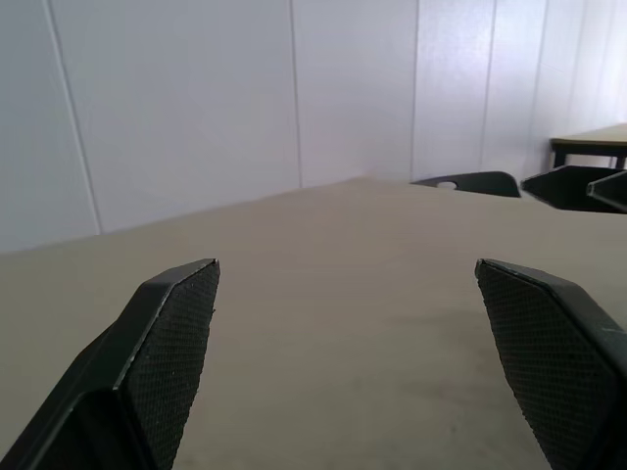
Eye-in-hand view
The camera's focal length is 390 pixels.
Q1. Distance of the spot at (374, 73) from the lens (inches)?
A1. I'd say 33.9 in.

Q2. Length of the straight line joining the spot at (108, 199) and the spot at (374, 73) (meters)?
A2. 0.621 m

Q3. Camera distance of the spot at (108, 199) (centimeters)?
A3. Roughly 58.0 cm from the viewpoint.

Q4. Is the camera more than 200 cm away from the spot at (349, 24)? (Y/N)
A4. N.

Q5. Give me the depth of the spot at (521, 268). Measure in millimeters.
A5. About 89 mm.

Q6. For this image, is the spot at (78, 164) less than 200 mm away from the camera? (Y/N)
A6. N.

